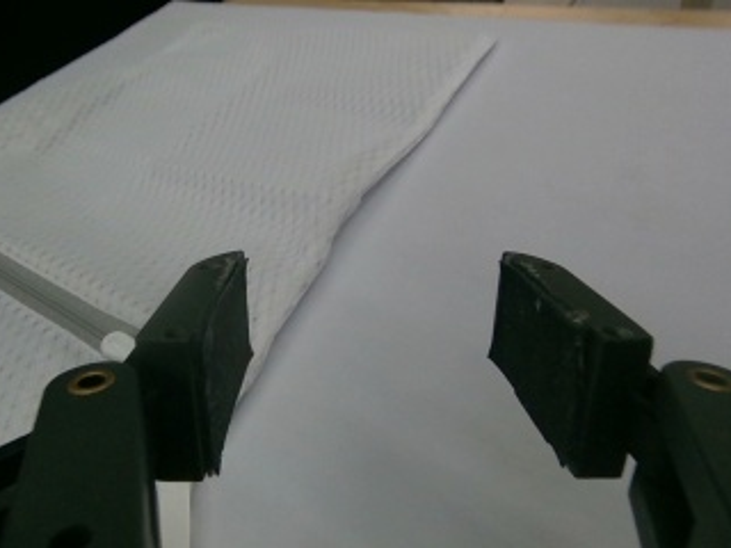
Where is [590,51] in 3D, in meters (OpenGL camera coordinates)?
(0.139, 0.138, -0.313)

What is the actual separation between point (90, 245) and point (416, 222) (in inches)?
7.12

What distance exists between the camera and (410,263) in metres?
0.21

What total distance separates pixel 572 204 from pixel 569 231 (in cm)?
1.7

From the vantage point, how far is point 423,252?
21.8 cm

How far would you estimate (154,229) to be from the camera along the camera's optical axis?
269 millimetres

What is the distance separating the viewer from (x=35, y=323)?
229mm

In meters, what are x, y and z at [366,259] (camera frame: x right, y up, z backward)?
(0.000, 0.007, -0.222)

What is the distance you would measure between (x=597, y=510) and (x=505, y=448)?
2.8cm

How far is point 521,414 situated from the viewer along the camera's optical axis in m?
0.16

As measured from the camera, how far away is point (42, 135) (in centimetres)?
38.1

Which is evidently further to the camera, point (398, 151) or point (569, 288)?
point (398, 151)

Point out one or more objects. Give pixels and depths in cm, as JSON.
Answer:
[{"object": "bag", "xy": [204, 147], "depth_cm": 32.3}]

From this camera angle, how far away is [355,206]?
9.81 inches

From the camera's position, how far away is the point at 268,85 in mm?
372

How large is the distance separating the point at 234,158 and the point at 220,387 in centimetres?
25.2

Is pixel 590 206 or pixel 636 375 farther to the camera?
pixel 590 206

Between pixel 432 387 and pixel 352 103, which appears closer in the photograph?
pixel 432 387
